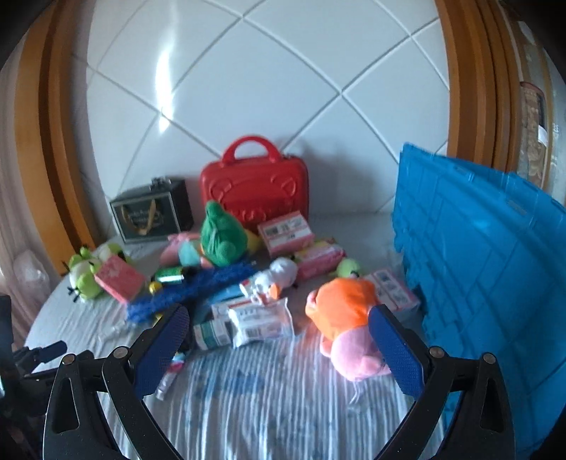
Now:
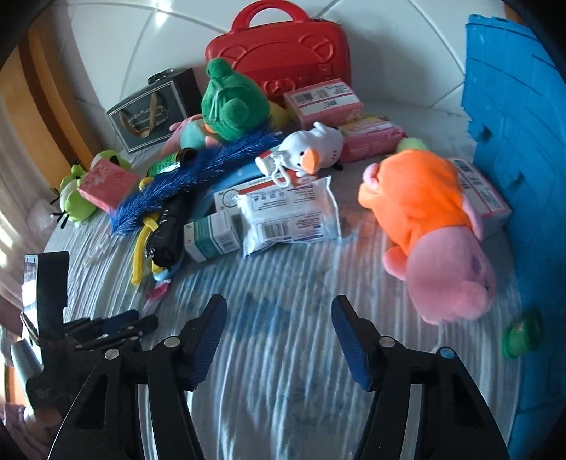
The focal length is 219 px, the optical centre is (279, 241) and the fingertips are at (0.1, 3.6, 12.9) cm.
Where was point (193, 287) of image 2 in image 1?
[201, 366]
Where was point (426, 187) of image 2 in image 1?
[342, 306]
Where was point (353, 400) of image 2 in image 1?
[307, 426]
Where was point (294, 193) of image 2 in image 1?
[265, 310]
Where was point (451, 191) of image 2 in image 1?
[360, 306]
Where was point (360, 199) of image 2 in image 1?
[306, 312]
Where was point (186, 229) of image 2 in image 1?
[195, 329]
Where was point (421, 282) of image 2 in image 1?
[337, 359]
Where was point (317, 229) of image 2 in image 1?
[279, 331]
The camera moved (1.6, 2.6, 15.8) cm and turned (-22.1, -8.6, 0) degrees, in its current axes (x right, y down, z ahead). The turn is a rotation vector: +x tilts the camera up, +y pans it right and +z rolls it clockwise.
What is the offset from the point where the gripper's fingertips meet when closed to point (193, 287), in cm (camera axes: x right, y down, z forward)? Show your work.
Match in image 1: (201, 366)
Lens distortion: too large to triangulate
Depth by eye ≈ 23.4 cm
Right of the camera ≈ -9.9 cm
Down from the camera ≈ 5.3 cm
From the fingertips = (right, down, depth) − fingertips = (-9.9, 5.3, 23.4) − (0.1, 3.6, 12.9) = (-10.0, 1.7, 10.5) cm
Between the fingers? no
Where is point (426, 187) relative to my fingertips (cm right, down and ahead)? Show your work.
Match in image 1: (342, 306)
Lens distortion: too large to triangulate
Depth by eye ≈ 16.1 cm
Right of the camera ≈ 13.4 cm
Down from the camera ≈ -4.9 cm
From the fingertips = (right, down, depth) − fingertips = (13.4, -4.9, 16.1) − (0.1, 3.6, 12.9) = (13.3, -8.5, 3.2) cm
Between the fingers? no
